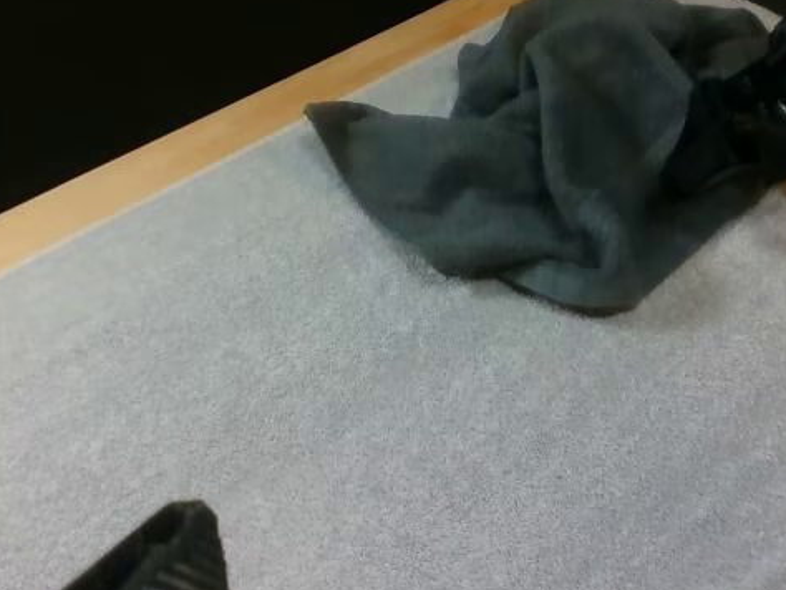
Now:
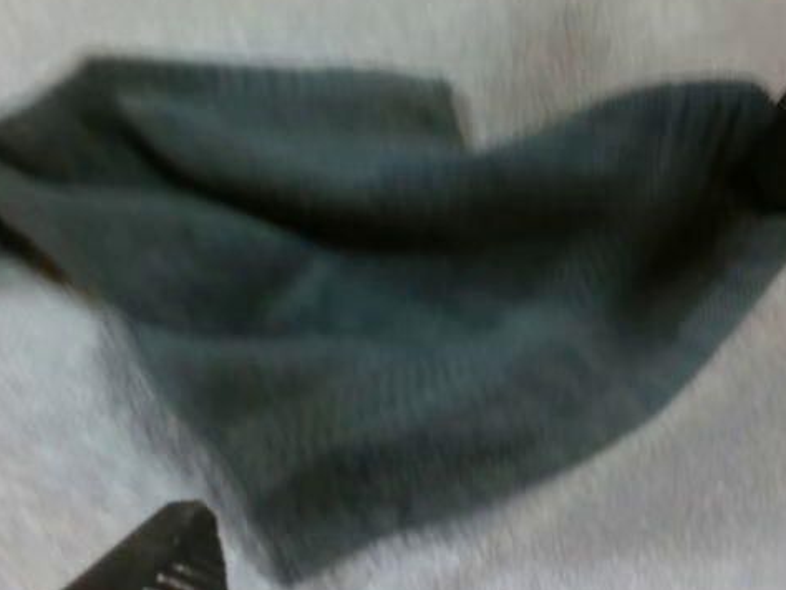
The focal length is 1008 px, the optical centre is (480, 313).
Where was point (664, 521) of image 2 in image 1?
out of view
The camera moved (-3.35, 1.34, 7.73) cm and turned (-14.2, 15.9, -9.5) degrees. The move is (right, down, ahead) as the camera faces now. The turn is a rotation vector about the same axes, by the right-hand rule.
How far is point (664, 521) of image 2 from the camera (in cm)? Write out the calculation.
Same point in image 1: out of view, so can't triangulate
Depth ~ 37.2 cm
